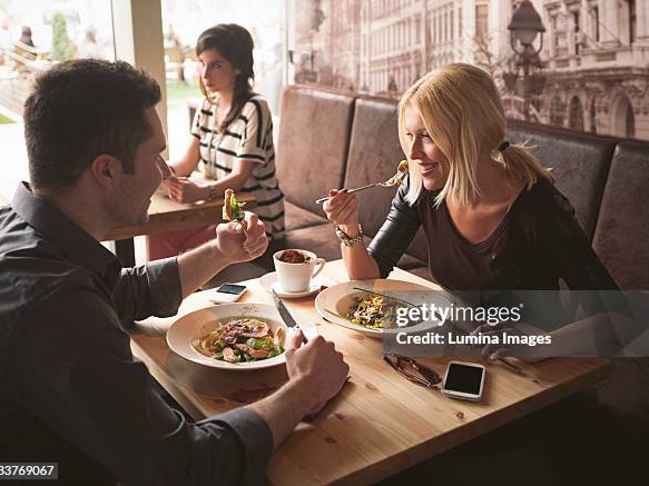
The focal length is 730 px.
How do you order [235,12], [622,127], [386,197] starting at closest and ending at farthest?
[622,127] → [386,197] → [235,12]

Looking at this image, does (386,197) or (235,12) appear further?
(235,12)

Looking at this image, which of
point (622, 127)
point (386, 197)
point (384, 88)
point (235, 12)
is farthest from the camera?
point (235, 12)

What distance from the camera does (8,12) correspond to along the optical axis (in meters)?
3.65

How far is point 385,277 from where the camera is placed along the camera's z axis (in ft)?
6.50

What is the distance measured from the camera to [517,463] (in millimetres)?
1675

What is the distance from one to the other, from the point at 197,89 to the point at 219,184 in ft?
5.82

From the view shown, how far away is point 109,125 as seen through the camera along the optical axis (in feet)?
3.90

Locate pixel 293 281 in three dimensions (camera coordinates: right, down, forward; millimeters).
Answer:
(-75, 93, 1761)

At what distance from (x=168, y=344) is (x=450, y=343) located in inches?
22.8

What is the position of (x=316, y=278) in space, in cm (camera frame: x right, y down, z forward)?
(-2, 9, 190)

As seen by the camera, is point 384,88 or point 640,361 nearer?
point 640,361

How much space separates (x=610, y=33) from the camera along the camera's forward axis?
255 cm

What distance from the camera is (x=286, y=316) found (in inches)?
62.8

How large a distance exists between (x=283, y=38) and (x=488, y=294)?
303 centimetres

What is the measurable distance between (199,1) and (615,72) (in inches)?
102

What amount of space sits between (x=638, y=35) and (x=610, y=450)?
142 centimetres

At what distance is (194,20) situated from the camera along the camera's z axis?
430 centimetres

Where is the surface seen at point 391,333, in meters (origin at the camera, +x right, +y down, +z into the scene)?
(0.14, 0.19, 1.52)

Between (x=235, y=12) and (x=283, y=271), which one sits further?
(x=235, y=12)

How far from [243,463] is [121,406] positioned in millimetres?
199

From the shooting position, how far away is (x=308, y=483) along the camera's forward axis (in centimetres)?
108

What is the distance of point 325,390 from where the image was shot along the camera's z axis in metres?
1.27
